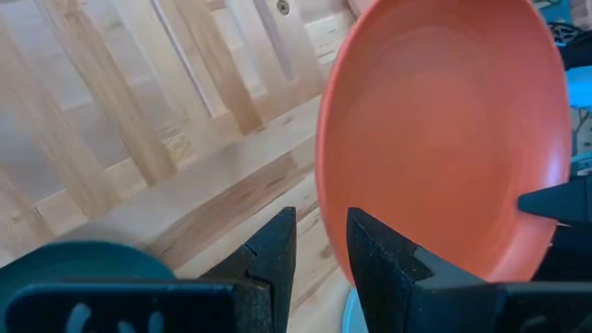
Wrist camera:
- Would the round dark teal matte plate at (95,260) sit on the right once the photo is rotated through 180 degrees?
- yes
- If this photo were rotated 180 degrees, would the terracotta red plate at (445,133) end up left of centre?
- yes
